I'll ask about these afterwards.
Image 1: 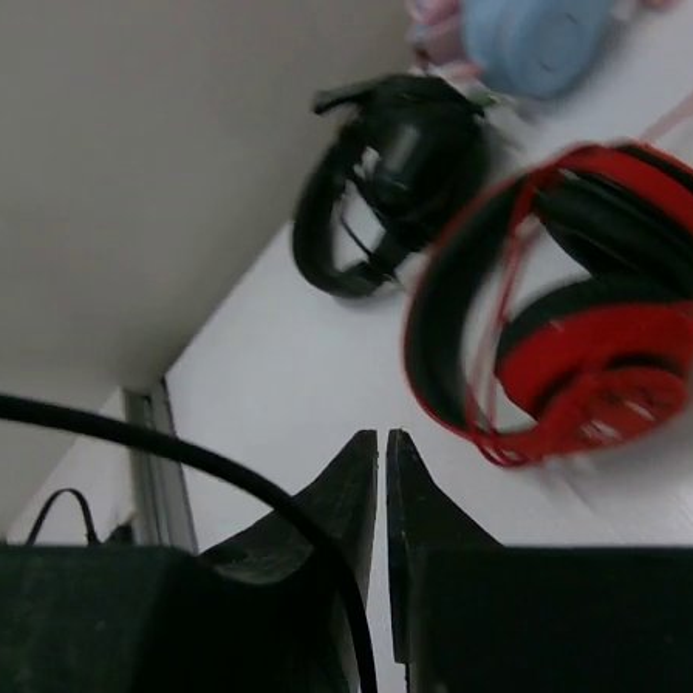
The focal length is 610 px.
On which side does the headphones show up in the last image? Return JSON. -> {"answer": "right"}
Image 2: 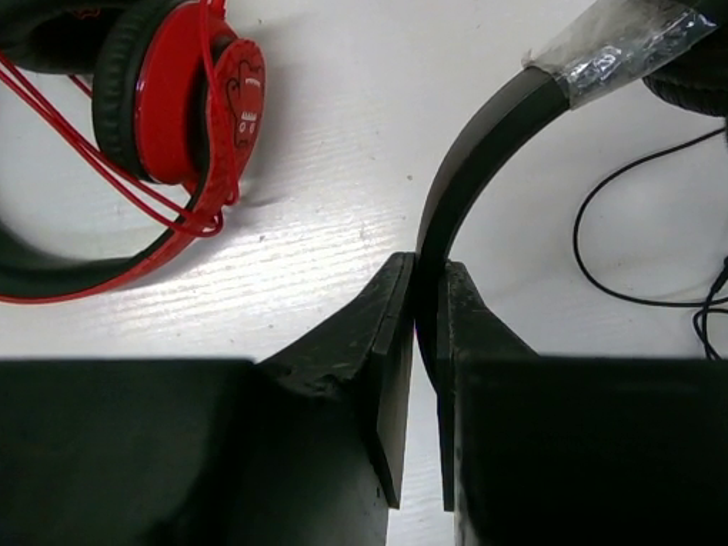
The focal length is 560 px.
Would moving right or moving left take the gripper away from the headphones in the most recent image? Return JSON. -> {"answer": "right"}
